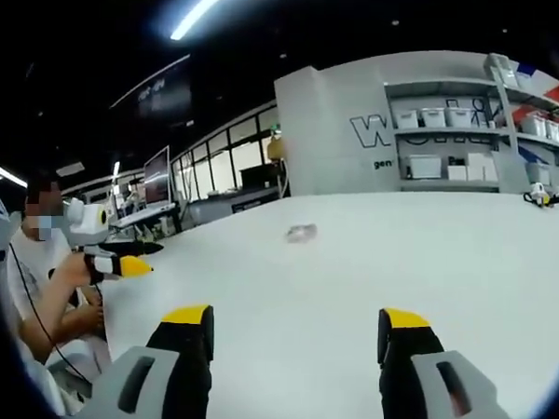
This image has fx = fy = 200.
depth from camera for pixel <400, 164>
Measure in m.
Roughly 2.08m
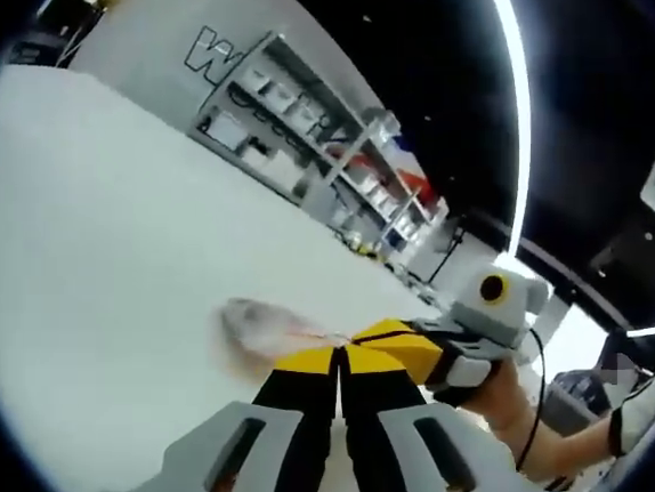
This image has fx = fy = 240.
depth from camera for pixel <234, 134>
Measure in m.
Roughly 2.09m
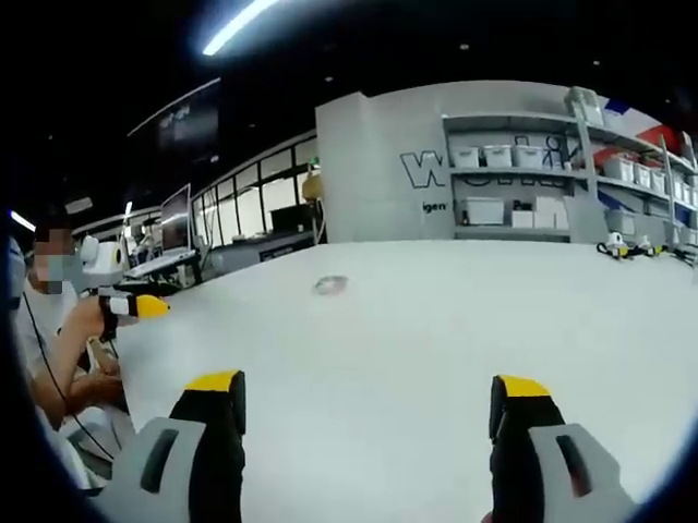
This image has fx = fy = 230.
depth from camera for pixel <334, 296>
Measure in m.
Roughly 0.49m
